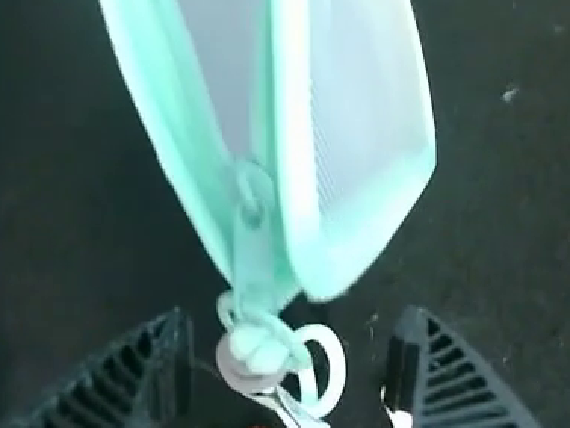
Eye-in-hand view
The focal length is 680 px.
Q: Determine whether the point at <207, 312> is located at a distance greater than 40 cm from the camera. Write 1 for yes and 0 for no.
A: 0
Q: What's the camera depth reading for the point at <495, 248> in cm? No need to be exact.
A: Around 31 cm.
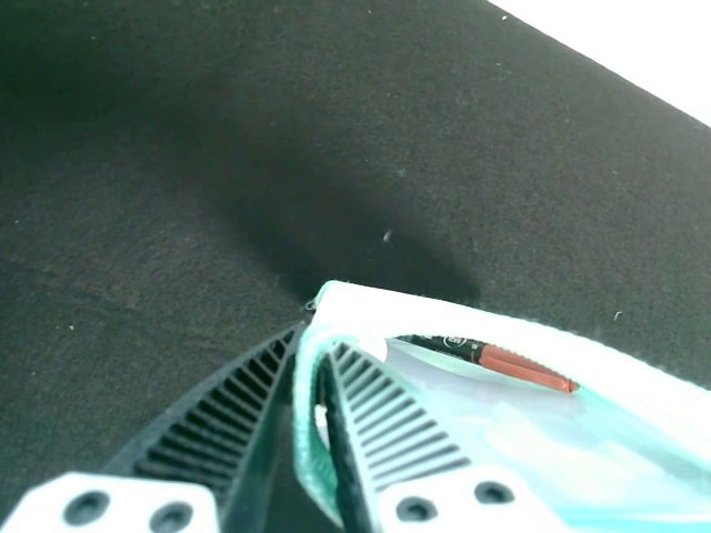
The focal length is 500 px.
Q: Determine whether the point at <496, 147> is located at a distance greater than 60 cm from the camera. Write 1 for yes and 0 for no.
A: 0
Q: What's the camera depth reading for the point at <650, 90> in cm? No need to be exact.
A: Around 29 cm.
